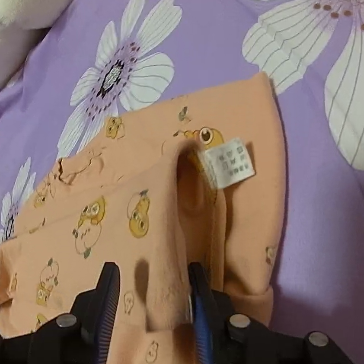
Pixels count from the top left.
<question>Kindly provide the distance between point 156,319 and point 115,111. Give it in inches.</question>
<answer>approx. 8.8 inches</answer>
<question>Work out how far the garment near 111,224 is from the camera's viewpoint. Give it in inches.</question>
<answer>approx. 6.5 inches</answer>
<question>The white plush pillow near 7,21 nearer to the lens than the white care label near 230,164?</question>
<answer>no</answer>
<question>Looking from the camera, how much further away is point 112,125 than point 156,319? Give it in inches.</question>
<answer>approx. 5.1 inches</answer>
<question>What's nearer the camera in this picture, point 360,172 or point 46,215?</question>
<answer>point 360,172</answer>
<question>Does point 115,111 appear deeper in the image than point 148,116?</question>
<answer>yes</answer>
<question>is point 355,121 further away than 2 inches from cam</question>
<answer>yes</answer>
<question>Can you measure the white care label near 230,164 to the white plush pillow near 7,21? Give it in inches.</question>
<answer>approx. 18.8 inches</answer>
